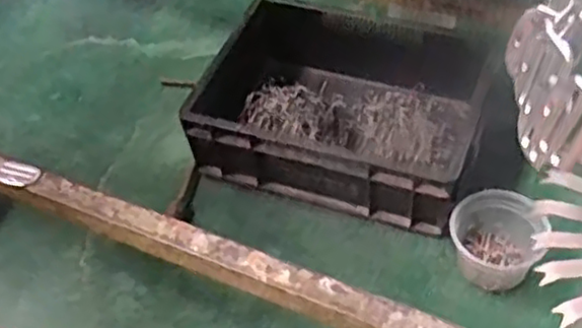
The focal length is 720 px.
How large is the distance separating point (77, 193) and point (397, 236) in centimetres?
36.9

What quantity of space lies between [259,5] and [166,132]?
218 mm

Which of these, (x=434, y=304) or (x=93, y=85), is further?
(x=93, y=85)

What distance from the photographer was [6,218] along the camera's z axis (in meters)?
0.901

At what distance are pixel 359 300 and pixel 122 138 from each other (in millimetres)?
512

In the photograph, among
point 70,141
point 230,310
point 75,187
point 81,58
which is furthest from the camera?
point 81,58

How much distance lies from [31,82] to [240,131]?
1.359 feet

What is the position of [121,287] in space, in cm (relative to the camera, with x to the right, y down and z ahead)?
(-19.6, 14.3, 82.6)

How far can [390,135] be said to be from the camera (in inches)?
37.01

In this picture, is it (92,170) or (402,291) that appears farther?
(92,170)

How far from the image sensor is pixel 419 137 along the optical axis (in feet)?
3.069

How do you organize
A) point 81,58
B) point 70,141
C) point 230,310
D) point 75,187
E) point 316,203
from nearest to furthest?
point 75,187
point 230,310
point 316,203
point 70,141
point 81,58

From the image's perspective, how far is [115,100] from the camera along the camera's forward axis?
3.465 feet

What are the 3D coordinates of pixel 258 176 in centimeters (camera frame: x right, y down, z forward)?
(-4.2, 1.5, 90.2)

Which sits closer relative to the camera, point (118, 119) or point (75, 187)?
point (75, 187)

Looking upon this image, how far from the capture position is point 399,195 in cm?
82.5

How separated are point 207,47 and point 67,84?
0.726 feet

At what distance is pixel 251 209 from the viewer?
90.2 centimetres

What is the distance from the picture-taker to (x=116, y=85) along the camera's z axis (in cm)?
107.9

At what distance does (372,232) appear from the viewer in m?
0.858

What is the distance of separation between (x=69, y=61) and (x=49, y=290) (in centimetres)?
43.2

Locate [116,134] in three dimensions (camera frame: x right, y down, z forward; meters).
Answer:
(-0.246, -0.041, 1.003)

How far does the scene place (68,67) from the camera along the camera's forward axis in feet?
3.661
